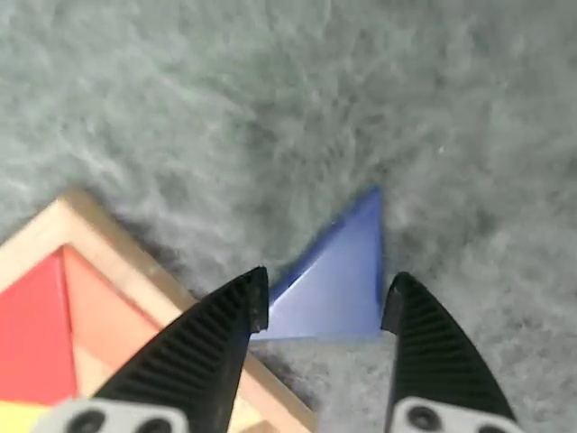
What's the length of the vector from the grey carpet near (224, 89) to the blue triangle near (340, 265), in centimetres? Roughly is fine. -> Around 6cm.
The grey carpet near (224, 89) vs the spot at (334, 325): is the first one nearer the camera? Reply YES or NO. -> YES.
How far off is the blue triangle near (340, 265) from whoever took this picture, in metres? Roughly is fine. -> Around 0.13m.
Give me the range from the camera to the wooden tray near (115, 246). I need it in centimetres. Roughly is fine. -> Around 12cm.
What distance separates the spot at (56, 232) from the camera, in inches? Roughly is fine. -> Around 5in.
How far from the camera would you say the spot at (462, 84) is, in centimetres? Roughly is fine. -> Around 10cm.
